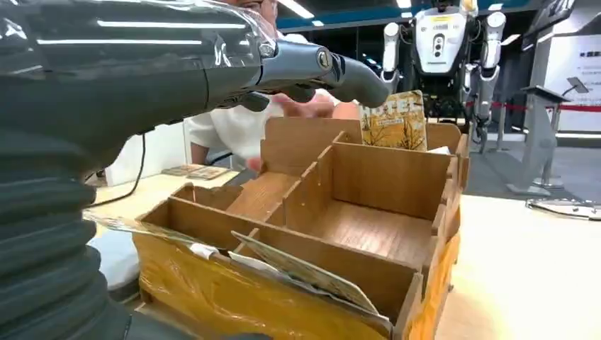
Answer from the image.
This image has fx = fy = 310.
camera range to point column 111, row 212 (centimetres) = 44
